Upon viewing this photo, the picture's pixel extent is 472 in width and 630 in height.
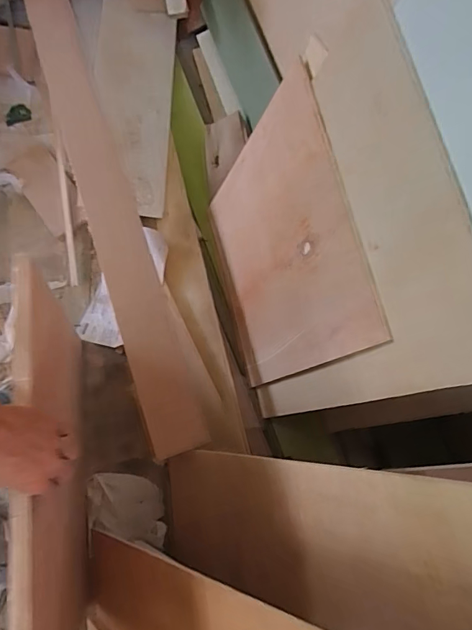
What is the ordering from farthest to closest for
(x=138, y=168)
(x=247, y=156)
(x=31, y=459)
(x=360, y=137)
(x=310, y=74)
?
(x=138, y=168) > (x=247, y=156) > (x=310, y=74) > (x=360, y=137) > (x=31, y=459)

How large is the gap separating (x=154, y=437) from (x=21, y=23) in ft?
3.769

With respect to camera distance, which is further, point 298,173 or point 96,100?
point 96,100

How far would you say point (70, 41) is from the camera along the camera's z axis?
111.7 centimetres

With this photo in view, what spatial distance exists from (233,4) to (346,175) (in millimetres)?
762

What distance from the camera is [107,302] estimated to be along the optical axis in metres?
1.026

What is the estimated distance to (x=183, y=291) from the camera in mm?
968

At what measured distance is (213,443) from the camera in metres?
0.816

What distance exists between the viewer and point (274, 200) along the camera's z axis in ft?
2.548

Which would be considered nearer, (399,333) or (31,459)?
(31,459)

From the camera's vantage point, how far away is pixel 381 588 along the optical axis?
1.394 ft

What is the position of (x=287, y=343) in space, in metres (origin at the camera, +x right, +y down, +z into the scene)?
(0.096, 0.052, 0.793)

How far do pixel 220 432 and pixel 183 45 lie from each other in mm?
1010

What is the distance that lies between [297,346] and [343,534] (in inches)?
13.48

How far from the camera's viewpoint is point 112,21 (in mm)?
1113

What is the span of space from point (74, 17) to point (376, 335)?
3.713 feet

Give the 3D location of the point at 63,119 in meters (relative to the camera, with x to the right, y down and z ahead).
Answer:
(-0.436, -0.492, 1.085)

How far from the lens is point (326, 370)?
0.708 m

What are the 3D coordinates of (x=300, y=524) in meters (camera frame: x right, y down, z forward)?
(0.081, 0.263, 0.541)

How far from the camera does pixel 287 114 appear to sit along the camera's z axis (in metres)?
0.682

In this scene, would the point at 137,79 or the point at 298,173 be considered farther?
the point at 137,79

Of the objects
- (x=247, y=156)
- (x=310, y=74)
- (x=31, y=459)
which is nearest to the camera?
(x=31, y=459)

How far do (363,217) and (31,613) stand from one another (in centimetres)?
59.0
